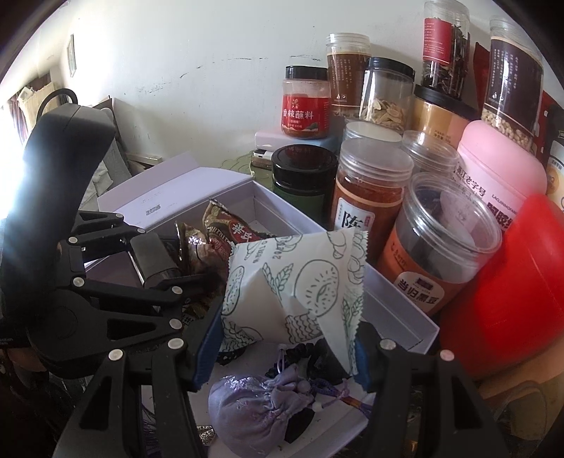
| distance from camera to the point at <224, 264> | 160 millimetres |
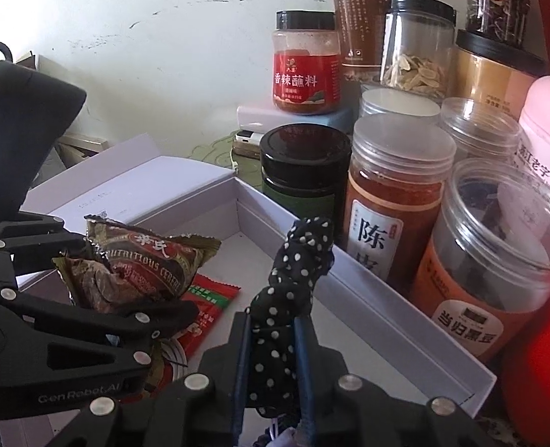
| distance from camera to the point at <228, 97> | 427 millimetres |
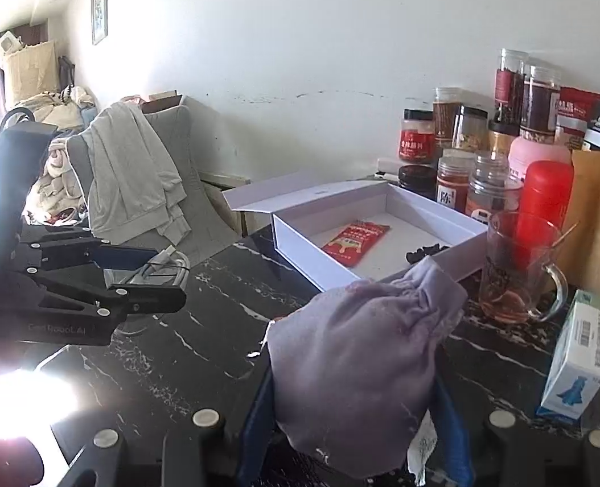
| distance from camera to the point at <505, 262> | 316 millimetres |
